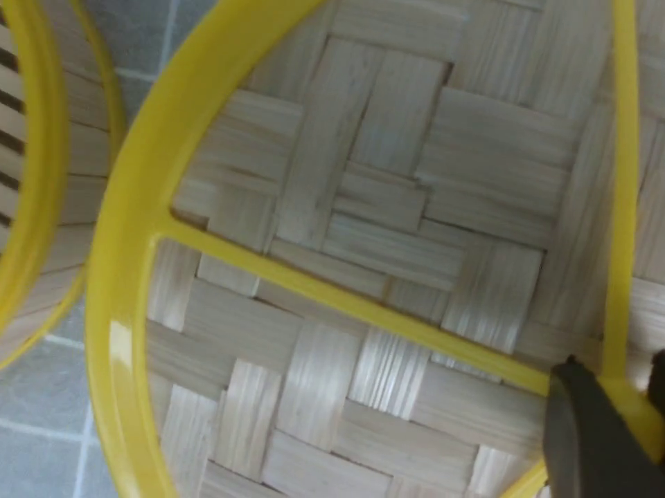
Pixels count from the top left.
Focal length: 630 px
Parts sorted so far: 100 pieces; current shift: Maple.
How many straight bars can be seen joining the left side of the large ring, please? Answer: One straight bar joins the left side of the large ring.
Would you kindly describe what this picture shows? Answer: A yellow ring with thin spokes lies over a woven, pale wood-coloured surface, with another yellow-rimmed object at the left, grey tiles beneath and a dark gripper at the lower right.
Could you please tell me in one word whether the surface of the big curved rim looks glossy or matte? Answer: Glossy
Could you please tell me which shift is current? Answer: The current shift is Maple.
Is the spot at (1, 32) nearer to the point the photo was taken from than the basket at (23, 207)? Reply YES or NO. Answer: NO
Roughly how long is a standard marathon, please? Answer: About 42.2 kilometres
